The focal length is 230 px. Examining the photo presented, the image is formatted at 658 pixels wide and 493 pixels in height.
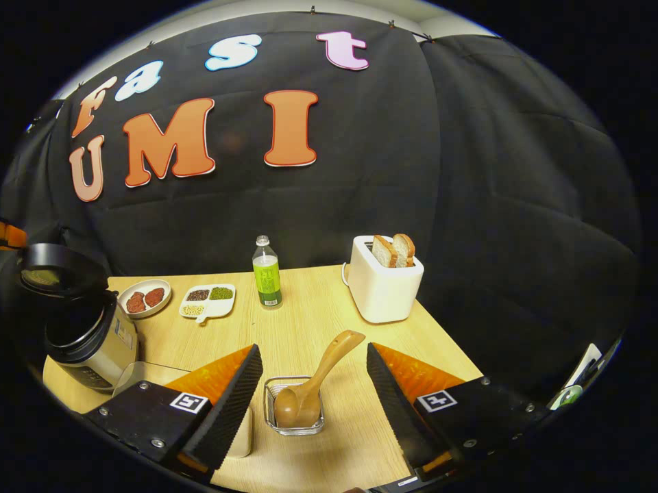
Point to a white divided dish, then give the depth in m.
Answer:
[208,301], 0.531 m

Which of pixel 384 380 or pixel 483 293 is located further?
pixel 483 293

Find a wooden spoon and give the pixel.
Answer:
[325, 366]

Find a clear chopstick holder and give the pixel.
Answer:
(292, 423)

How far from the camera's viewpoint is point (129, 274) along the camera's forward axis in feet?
2.138

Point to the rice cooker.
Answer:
[95,342]

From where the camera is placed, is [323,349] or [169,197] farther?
[169,197]

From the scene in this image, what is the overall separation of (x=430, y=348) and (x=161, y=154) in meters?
0.987

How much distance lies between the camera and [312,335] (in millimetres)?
450

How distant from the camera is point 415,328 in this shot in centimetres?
46.0

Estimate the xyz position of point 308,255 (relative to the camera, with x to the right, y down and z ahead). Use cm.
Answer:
(-7.5, 3.8, 79.1)

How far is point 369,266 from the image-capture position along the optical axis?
0.458 meters

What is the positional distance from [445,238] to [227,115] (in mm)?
928

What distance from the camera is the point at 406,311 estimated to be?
0.470 m

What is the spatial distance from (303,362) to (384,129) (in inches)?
32.10

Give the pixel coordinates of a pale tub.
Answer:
[242, 433]

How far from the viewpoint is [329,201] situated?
0.724m

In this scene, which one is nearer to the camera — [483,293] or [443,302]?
[483,293]

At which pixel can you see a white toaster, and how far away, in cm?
(383,284), 43.2 cm

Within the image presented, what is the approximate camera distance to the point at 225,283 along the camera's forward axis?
2.143 ft

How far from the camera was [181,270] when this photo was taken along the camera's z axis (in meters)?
0.708

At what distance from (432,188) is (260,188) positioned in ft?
2.092

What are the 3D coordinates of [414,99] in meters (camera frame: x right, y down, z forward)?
(0.344, -0.644, 0.616)
